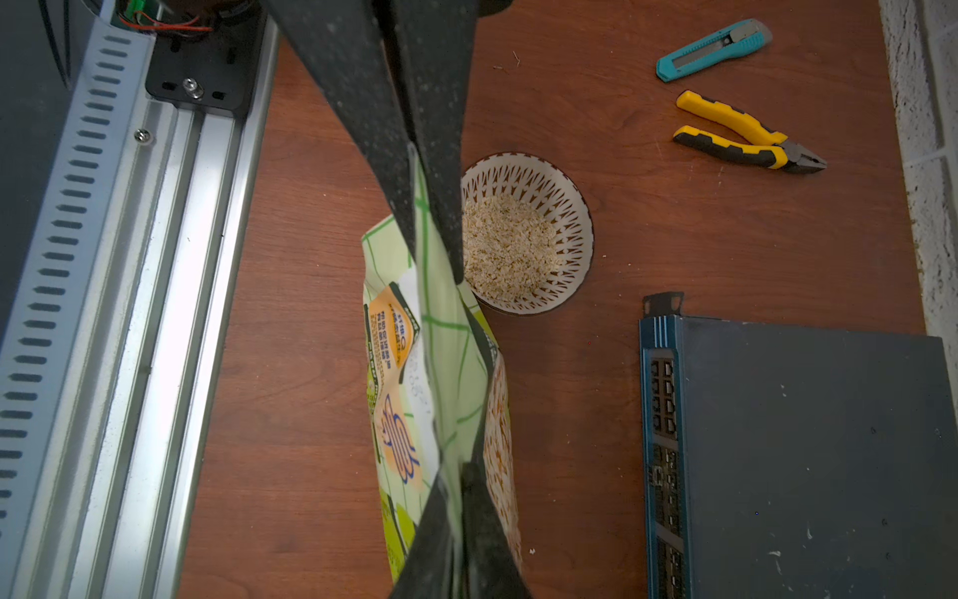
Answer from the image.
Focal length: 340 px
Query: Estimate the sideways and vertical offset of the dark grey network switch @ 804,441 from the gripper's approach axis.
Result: Right: 282 mm, down: 138 mm
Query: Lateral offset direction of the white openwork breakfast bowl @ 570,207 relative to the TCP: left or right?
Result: Right
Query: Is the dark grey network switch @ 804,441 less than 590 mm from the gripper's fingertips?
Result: Yes
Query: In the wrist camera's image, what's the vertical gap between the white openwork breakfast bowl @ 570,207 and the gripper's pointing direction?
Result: Up: 27 mm
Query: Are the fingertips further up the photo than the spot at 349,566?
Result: Yes
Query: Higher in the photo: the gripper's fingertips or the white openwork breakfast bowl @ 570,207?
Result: The white openwork breakfast bowl @ 570,207
